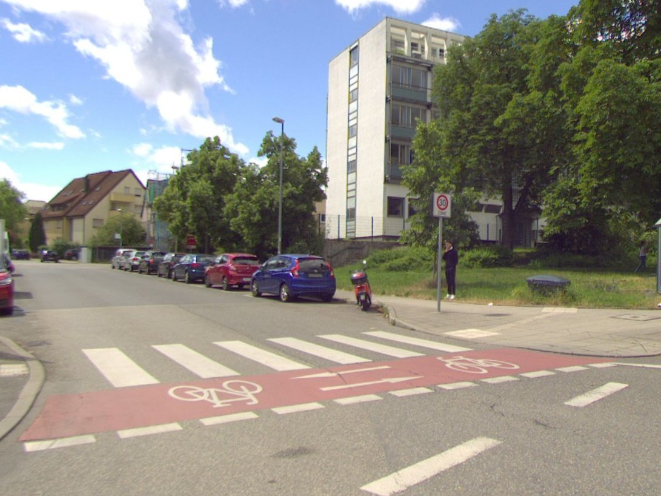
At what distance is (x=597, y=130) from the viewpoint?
2259 centimetres

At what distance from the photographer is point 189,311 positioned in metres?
15.8

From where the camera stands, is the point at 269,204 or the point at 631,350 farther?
the point at 269,204

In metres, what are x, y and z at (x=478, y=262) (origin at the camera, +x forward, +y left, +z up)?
(32.14, -8.10, -0.74)

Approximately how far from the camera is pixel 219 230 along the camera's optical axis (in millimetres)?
46091

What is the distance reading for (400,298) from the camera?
62.6 feet

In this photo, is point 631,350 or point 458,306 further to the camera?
point 458,306

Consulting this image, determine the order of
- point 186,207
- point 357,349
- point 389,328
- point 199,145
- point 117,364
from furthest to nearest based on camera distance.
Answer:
point 199,145 → point 186,207 → point 389,328 → point 357,349 → point 117,364

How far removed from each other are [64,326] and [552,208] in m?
20.2

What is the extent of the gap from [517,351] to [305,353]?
11.0 ft

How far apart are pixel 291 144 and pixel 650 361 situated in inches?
1443

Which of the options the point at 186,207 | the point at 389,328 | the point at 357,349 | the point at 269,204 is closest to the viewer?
the point at 357,349

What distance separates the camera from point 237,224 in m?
40.3

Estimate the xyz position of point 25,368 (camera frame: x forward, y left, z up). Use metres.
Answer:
(8.28, 3.82, -1.47)

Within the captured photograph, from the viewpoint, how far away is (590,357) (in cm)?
881

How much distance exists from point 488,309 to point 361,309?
354 cm

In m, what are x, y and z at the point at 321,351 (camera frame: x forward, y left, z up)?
(9.63, 0.12, -1.58)

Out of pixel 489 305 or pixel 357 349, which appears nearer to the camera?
pixel 357 349

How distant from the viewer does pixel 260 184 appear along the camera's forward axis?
140ft

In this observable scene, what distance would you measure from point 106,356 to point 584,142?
71.6 ft

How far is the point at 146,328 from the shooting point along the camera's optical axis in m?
12.4

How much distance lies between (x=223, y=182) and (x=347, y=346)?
3927 centimetres

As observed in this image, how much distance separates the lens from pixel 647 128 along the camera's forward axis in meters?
19.6
